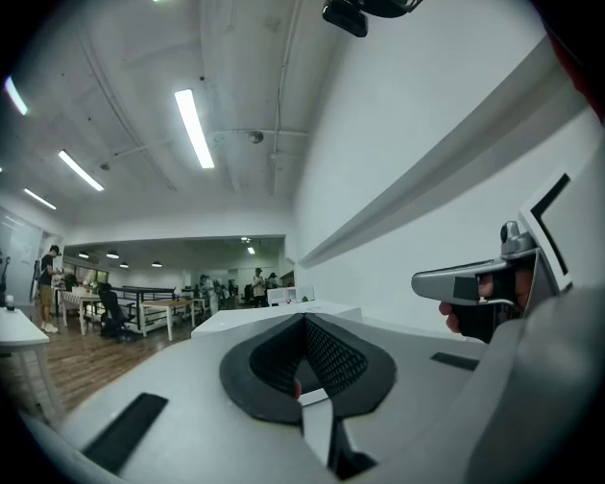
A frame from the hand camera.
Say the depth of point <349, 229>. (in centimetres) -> 118.2 cm
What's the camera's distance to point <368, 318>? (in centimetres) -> 97.9 cm
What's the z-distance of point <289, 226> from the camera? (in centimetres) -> 307.9 cm
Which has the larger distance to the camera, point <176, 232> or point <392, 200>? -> point <176, 232>
